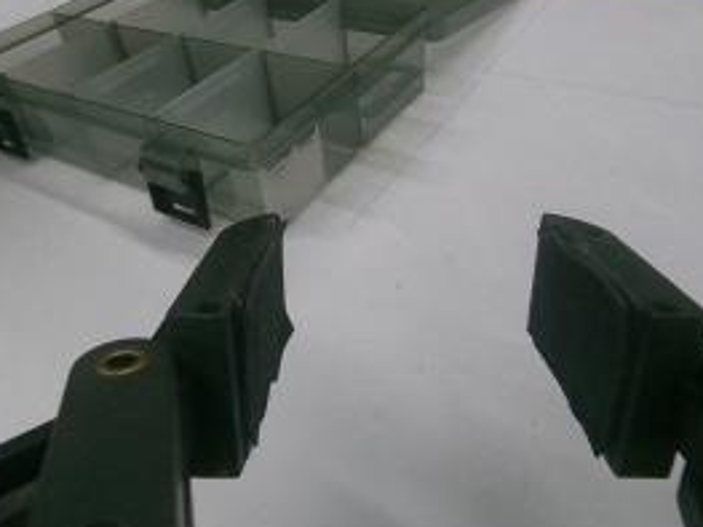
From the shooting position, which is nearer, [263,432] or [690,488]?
[690,488]

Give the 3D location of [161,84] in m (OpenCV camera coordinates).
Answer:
(-0.087, -0.083, 0.266)

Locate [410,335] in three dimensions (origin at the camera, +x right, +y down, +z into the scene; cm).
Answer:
(1.8, 2.2, 18.0)

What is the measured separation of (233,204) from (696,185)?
6.88 inches

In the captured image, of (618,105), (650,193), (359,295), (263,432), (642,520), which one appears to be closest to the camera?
(642,520)

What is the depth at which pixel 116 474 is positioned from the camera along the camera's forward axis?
54mm

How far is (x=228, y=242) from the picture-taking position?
94 millimetres

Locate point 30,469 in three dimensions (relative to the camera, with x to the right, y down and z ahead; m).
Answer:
(-0.037, 0.023, 0.067)

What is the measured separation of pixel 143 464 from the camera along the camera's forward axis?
0.06m

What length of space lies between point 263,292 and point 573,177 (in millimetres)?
177

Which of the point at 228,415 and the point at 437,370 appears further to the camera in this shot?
the point at 437,370

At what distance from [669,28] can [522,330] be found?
0.24 m

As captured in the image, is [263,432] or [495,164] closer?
[263,432]

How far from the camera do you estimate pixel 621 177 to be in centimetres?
22.5

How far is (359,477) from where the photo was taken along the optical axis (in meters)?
0.15

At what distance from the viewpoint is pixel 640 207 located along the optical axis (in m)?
0.21

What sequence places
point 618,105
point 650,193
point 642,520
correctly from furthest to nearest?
point 618,105
point 650,193
point 642,520

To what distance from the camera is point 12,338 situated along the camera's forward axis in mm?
196

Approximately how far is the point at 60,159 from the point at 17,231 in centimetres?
4.8

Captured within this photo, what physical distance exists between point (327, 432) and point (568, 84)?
211mm

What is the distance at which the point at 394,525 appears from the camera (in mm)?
140

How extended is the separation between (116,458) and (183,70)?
0.818ft

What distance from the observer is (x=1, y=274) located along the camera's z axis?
0.22 metres
